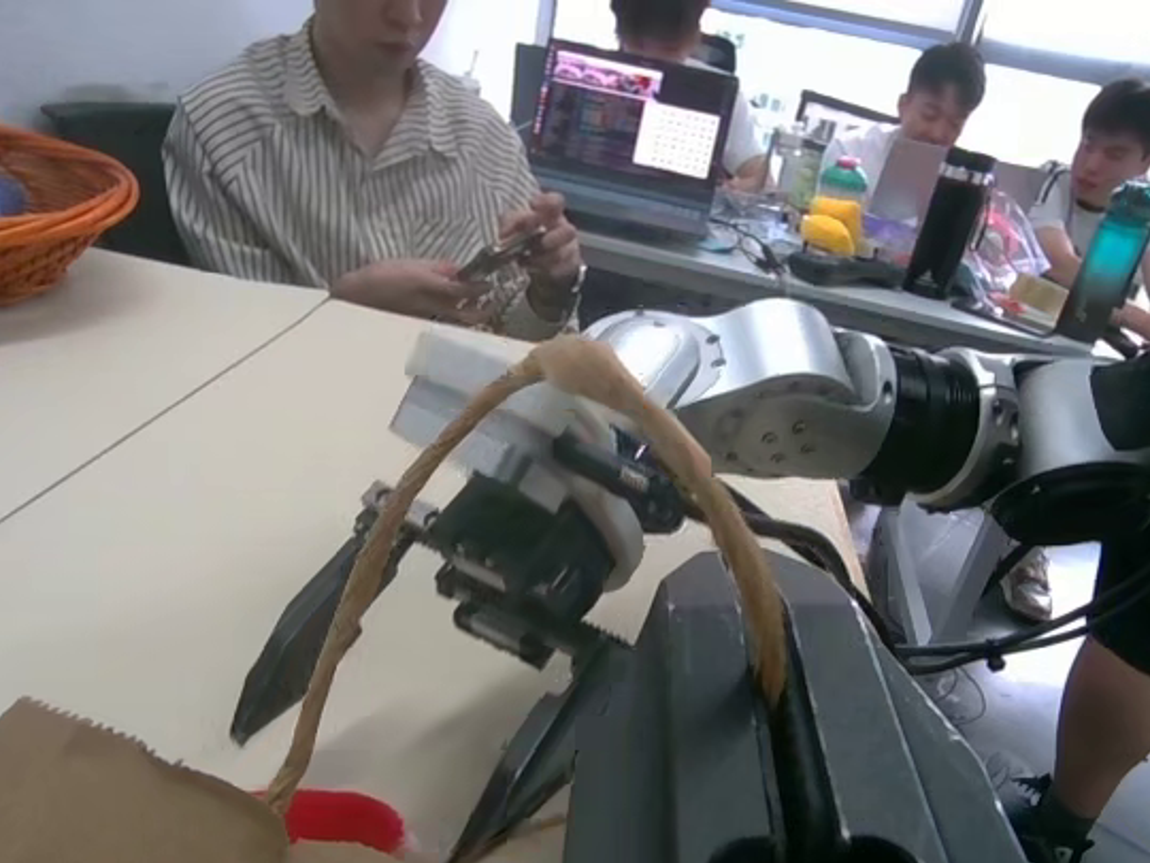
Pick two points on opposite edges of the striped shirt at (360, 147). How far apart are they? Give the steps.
Actual size ≈ 37.0 cm
Edge pixels: (166, 182), (502, 123)
Size in pixels = √((502 − 166)² + (182 − 123)²) = 341 px
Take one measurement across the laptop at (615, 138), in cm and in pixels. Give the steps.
Actual size ≈ 27.4 cm
Edge pixels: (535, 124), (719, 158)
Size in pixels = √((719 − 535)² + (158 − 124)²) = 187 px
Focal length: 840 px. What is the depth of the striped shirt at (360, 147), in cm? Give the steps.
Distance = focal length × actual size ÷ size in pixels = 840 × 37.0 ÷ 341 = 91.1 cm
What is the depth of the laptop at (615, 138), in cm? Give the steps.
Distance = focal length × actual size ÷ size in pixels = 840 × 27.4 ÷ 187 = 123.1 cm
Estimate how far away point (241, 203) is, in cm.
88.0
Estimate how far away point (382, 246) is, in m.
0.936
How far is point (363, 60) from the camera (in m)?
0.879
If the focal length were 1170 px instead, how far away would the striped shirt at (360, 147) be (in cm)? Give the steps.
Distance = focal length × actual size ÷ size in pixels = 1170 × 37.0 ÷ 341 = 127.0 cm
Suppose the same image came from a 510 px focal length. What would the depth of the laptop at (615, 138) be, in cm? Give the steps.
Distance = focal length × actual size ÷ size in pixels = 510 × 27.4 ÷ 187 = 74.7 cm
